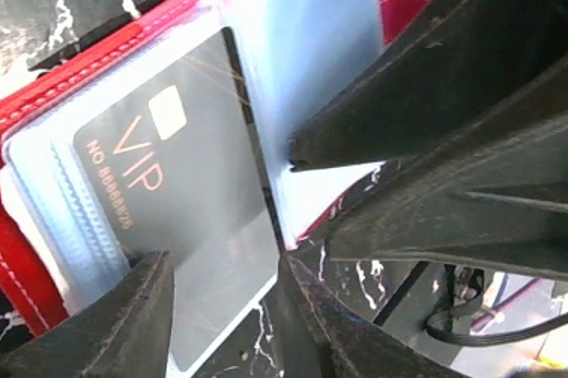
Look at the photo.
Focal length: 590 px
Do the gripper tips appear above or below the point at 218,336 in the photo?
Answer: above
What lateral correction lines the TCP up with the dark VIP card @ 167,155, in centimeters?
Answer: 1.4 centimetres left
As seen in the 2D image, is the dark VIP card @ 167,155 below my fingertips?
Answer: no
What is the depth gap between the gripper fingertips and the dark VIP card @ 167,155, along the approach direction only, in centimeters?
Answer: 2.1 centimetres
